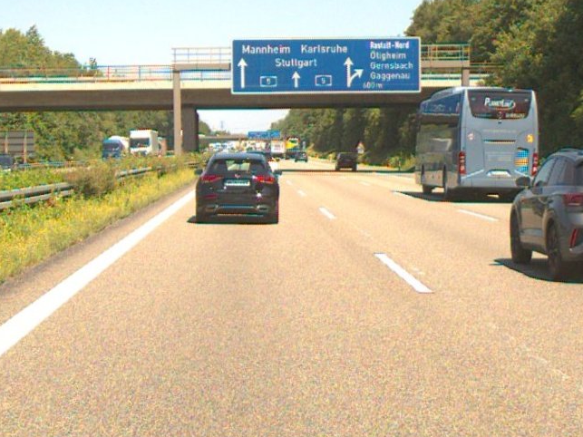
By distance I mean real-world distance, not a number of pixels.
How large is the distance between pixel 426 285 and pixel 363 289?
0.93 m

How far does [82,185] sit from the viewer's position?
36.9 m

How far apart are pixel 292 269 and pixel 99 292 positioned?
3.97 meters

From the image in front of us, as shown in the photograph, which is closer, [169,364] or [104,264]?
[169,364]

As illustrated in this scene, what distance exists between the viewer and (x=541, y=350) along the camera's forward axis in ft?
38.0

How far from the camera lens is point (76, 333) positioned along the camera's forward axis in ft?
40.7

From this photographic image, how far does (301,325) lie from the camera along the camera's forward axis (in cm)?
1309

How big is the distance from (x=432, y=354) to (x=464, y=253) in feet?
37.5

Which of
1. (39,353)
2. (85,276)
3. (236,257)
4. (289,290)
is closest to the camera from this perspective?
(39,353)

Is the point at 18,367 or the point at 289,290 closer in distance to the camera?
the point at 18,367

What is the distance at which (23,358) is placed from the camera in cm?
1085

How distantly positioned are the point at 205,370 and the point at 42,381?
1.18 meters

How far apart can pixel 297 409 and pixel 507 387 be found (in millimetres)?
1670

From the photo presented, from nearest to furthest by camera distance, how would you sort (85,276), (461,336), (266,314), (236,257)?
(461,336)
(266,314)
(85,276)
(236,257)

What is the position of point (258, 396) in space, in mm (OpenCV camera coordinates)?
(-202, 1058, 9230)

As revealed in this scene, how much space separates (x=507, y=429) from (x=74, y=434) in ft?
7.89

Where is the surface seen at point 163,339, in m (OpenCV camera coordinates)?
(-1.05, 0.95, 12.08)

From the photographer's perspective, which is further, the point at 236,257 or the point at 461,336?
the point at 236,257

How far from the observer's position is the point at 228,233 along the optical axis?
27186mm

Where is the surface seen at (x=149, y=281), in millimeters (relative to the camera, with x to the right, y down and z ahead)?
(-1666, 698, 17215)

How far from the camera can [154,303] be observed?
1478 centimetres

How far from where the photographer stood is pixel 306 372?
33.9 feet

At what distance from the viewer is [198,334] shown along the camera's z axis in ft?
40.0
